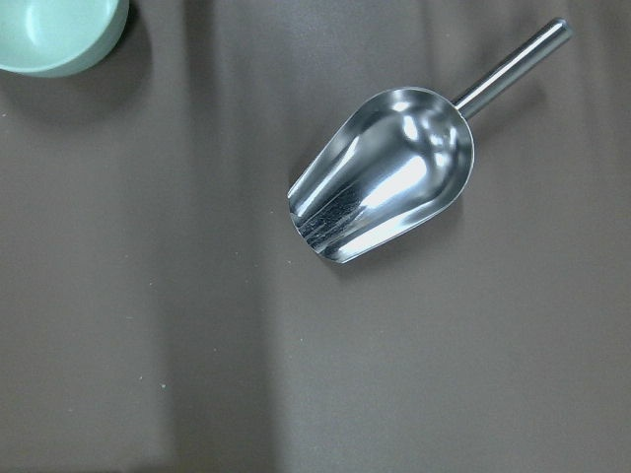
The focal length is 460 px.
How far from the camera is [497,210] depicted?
0.37 metres

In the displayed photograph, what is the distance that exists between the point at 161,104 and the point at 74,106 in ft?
0.24

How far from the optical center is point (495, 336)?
36.5 cm

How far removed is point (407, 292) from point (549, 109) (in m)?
0.19

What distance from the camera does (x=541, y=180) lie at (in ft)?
1.21

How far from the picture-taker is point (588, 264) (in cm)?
36.5

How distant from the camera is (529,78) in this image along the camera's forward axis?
0.37 meters

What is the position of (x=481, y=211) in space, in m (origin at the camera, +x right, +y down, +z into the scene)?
(0.133, -0.019, 0.369)

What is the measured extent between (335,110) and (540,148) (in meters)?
0.17

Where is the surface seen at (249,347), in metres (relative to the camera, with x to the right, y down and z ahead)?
(-0.054, 0.091, 0.371)

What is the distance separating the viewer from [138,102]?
0.38m

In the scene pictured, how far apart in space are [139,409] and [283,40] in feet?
1.07

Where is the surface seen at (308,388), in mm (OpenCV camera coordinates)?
(-7, 124, 369)

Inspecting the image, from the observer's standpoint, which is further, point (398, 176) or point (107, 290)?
point (107, 290)

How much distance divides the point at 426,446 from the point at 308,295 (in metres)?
0.15

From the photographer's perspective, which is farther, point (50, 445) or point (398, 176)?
point (50, 445)

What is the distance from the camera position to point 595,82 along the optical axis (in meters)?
0.37

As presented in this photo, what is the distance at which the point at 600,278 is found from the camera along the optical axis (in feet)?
1.20

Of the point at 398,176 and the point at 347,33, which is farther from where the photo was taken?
the point at 347,33

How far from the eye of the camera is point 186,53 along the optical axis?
1.244 ft

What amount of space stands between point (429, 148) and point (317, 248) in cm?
11.5
